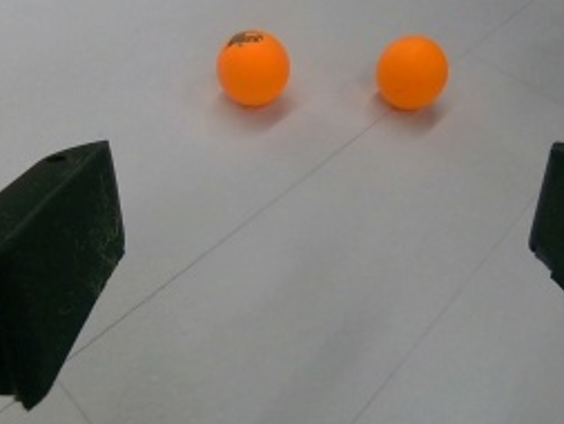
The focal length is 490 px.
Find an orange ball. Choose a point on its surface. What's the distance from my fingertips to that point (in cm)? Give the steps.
Where the fingertips would meet: at (317, 186), depth: about 10.8 cm
Orange ball: at (253, 56), depth: about 24.7 cm
Ahead = object depth - fingertip depth = 24.7 - 10.8 = 13.9 cm
Right of the fingertips: about -2.7 cm
Down from the fingertips: about -7.2 cm
Distance = sqrt(ahead^2 + right^2 + down^2) = sqrt(13.9^2 + (-2.7)^2 + (-7.2)^2) = 15.9 cm
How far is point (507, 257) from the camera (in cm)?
22.6
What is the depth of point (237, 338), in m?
0.191
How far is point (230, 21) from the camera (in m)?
0.326
